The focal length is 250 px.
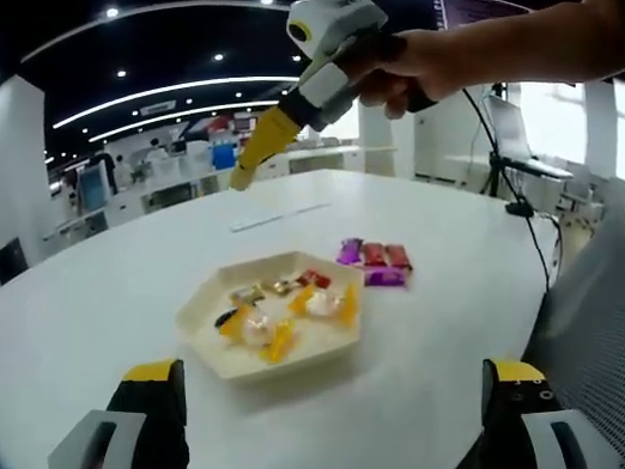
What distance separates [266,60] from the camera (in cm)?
421.2

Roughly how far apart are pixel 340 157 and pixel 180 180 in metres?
1.975

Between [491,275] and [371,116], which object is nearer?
[491,275]

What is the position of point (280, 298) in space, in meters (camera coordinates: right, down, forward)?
(-0.040, 0.078, 0.303)

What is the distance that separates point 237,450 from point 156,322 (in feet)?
0.713

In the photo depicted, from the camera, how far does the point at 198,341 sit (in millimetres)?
232

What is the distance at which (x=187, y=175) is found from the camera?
2266 mm

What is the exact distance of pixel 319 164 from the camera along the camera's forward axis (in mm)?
3249

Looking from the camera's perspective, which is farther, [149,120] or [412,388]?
[149,120]

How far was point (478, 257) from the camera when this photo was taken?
35.3 cm

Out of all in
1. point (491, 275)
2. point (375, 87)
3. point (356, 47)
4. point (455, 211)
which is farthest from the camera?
point (455, 211)

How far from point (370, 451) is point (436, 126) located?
17.890ft

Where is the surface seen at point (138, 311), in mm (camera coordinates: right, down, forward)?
(-265, 108, 300)

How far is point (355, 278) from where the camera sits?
0.294 meters

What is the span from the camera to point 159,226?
71.6 cm

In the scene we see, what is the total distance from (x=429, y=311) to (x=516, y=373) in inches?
7.99

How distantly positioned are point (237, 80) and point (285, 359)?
5857mm

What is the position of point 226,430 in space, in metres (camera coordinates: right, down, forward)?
(-0.072, 0.150, 0.146)

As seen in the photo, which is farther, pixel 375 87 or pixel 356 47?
pixel 375 87

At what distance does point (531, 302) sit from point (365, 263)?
247 millimetres

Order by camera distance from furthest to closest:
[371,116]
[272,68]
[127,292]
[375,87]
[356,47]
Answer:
[272,68], [371,116], [127,292], [375,87], [356,47]

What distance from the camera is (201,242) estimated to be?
0.538 m

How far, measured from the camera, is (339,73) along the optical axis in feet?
0.505
